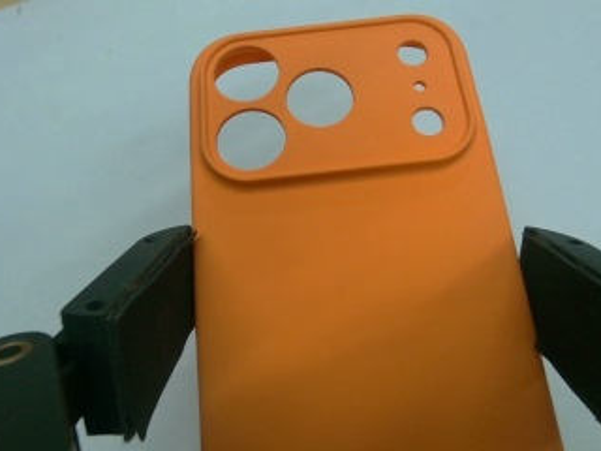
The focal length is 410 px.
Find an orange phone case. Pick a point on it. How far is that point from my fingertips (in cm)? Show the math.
Where the fingertips would meet: at (347, 252), depth: about 11.4 cm
Orange phone case: at (369, 352), depth: about 8.0 cm
Forward = object depth - fingertip depth = 8.0 - 11.4 = -3.4 cm
Right of the fingertips: about 0.2 cm
Down from the fingertips: about 1.7 cm
Total distance = sqrt(forward^2 + right^2 + down^2) = sqrt((-3.4)^2 + 0.2^2 + 1.7^2) = 3.8 cm
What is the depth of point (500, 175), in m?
0.178
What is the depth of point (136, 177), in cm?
18.1
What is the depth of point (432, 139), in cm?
8.9
